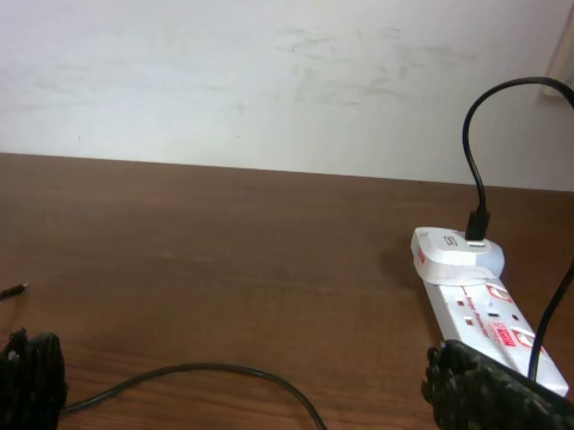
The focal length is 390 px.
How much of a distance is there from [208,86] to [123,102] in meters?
0.139

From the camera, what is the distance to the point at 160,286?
36.6 cm

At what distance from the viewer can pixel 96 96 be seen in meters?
0.577

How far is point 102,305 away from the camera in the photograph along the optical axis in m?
0.337

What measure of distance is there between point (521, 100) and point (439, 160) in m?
0.130

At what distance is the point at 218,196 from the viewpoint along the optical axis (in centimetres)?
53.9

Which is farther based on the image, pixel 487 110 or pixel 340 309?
pixel 487 110

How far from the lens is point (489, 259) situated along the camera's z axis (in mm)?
354

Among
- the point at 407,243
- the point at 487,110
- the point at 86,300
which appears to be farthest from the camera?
the point at 487,110

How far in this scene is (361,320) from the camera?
0.349 metres

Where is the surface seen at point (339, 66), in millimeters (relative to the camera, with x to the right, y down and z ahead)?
(71, -208, 549)

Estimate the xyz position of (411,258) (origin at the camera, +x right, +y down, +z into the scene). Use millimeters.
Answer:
(136, 48, 441)

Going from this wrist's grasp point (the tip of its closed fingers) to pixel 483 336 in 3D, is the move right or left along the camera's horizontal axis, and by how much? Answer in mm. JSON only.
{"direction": "right", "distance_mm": 158}

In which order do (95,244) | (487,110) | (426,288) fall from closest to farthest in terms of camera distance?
(426,288), (95,244), (487,110)

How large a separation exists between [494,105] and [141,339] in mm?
552

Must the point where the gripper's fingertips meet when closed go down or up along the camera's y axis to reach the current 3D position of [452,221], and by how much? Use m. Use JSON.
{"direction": "up", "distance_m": 0.026}

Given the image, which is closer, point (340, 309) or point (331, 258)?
point (340, 309)

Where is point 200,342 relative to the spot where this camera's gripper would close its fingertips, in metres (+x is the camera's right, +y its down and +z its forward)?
(-0.062, 0.069, 0.217)

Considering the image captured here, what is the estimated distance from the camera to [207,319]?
1.094 feet

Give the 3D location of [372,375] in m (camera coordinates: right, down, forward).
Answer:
(0.064, 0.121, 0.299)

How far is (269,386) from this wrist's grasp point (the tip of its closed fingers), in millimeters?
208

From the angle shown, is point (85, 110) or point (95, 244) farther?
point (85, 110)

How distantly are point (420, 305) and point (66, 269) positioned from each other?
349 mm

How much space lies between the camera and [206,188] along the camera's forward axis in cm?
55.9

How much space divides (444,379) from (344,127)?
52.8cm

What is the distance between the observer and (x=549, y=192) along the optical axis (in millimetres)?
624

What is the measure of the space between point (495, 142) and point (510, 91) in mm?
74
